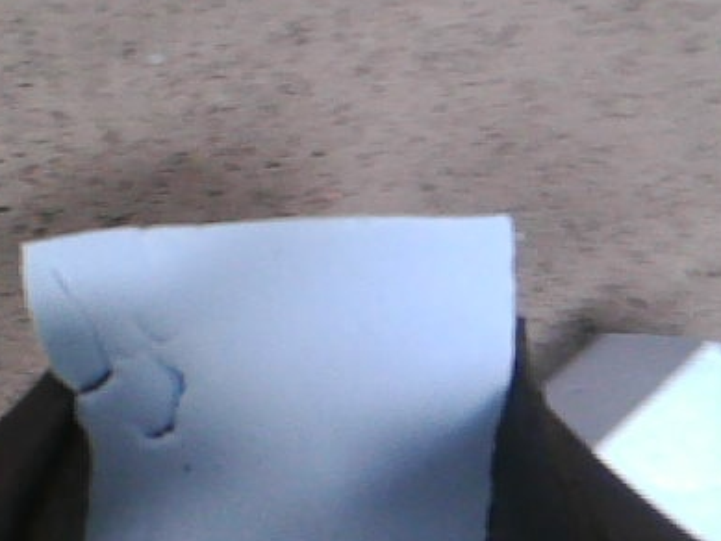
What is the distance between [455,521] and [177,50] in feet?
0.611

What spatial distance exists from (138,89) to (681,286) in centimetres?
17.5

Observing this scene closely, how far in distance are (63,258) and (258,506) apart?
3.8 centimetres

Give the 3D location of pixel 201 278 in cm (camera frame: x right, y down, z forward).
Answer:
(-1.9, 0.1, 10.5)

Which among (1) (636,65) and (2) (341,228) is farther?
(1) (636,65)

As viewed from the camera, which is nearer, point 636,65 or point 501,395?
point 501,395

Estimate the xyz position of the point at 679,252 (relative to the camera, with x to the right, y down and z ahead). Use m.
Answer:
(0.098, -0.006, 0.290)

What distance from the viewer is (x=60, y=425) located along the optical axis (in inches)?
3.94

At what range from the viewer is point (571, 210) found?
283mm

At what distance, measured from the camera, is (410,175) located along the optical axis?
0.896 ft

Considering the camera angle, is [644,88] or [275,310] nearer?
[275,310]

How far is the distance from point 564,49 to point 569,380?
0.102 metres

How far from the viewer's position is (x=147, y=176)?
25.7 centimetres

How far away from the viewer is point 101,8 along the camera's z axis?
25.6 centimetres

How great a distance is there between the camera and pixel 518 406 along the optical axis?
108mm

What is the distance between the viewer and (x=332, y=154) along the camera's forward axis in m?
0.269

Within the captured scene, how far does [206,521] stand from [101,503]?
0.013 metres

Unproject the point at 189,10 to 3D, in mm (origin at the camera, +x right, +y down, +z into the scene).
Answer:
(-50, -76, 262)

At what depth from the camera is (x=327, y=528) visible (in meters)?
0.112

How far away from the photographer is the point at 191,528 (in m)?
0.110
